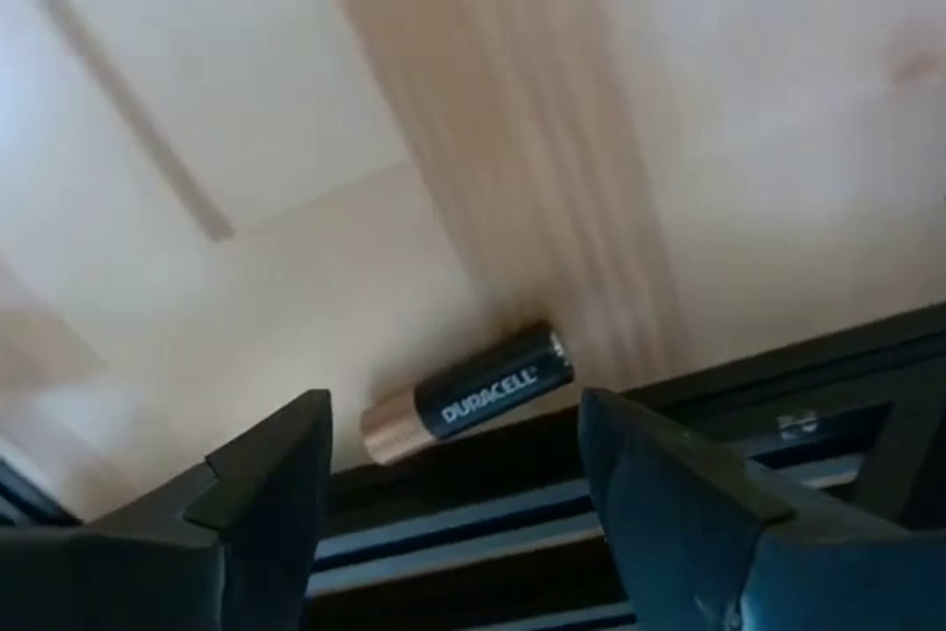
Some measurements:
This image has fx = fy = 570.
Q1. Sweeping a vertical line from the image's left edge toward its right, would it reach the single copper-topped Duracell battery at <468, 395> before the black rail at <841, 372>?
A1. yes

Q2. Would a leftward swipe starting at the black rail at <841, 372>, as seen by the camera, head toward the single copper-topped Duracell battery at <468, 395>?
A2. yes

